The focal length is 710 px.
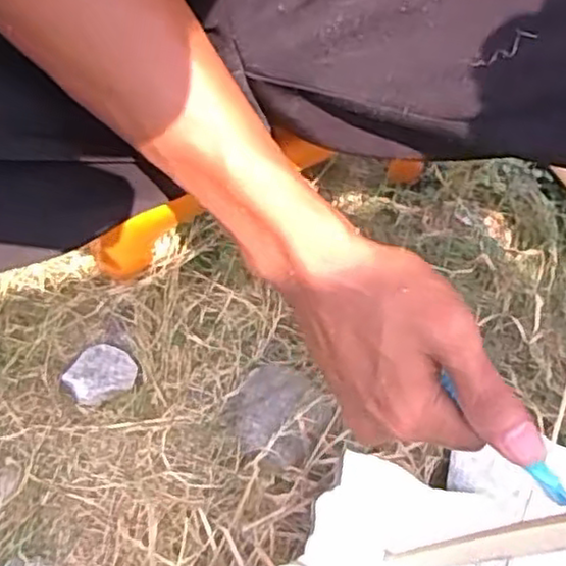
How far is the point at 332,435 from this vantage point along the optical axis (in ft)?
1.94

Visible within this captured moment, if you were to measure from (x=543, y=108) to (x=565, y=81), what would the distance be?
1.4cm

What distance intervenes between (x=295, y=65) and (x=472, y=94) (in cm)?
8.6

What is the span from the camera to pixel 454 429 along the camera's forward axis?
307 mm

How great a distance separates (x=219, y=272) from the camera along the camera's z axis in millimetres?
625

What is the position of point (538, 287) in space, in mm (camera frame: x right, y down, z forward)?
(222, 4, 628)

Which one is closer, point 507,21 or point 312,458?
point 507,21

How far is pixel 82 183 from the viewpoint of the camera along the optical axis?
0.37 m

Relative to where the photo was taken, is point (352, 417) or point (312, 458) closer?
point (352, 417)

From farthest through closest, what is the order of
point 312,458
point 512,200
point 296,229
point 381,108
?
point 512,200 > point 312,458 > point 381,108 > point 296,229

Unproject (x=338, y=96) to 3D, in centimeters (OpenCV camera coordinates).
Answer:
(2.7, -9.3, 35.3)

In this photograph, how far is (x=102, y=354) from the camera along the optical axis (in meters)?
0.63

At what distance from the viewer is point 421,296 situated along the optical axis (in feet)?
0.96

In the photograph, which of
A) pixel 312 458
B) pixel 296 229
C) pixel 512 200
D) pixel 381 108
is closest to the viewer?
pixel 296 229

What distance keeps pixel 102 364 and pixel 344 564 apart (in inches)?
10.72

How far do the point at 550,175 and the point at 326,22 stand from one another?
1.314 feet

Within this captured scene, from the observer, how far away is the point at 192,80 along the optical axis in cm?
28.8

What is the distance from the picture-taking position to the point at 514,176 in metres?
0.68

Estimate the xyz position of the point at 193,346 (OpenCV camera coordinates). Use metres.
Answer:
(-0.080, 0.056, 0.625)

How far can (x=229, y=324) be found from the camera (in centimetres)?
63.2

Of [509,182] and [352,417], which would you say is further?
[509,182]

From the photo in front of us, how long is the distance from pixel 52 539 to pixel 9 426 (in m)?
0.11

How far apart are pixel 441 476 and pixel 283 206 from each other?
1.149 feet
